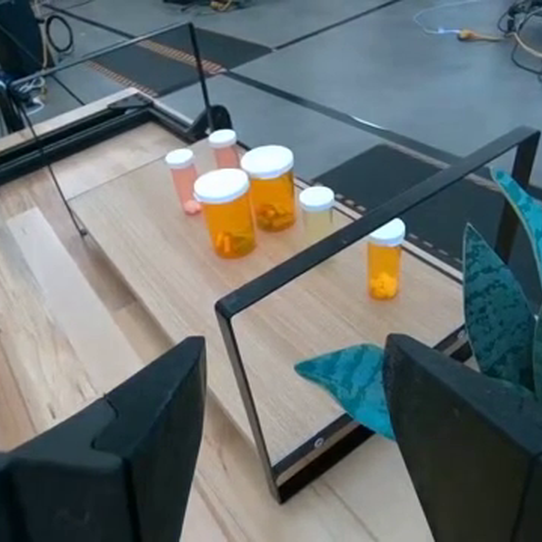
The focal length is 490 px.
If you want to line up with the orange medicine bottle near x=223, y=182, is it a left or a right move?
left
What is the remaining forward travel for the fingers to reach the orange medicine bottle near x=223, y=182? Use centimetres. Just the number.
29.9
how far is the pink bottle near x=179, y=158 off the gripper centerline, left or right? Use centimetres.
7.8 to the left
Would moving the gripper 20 centimeters in its pointing direction leave it still before the pink bottle near x=179, y=158?
yes
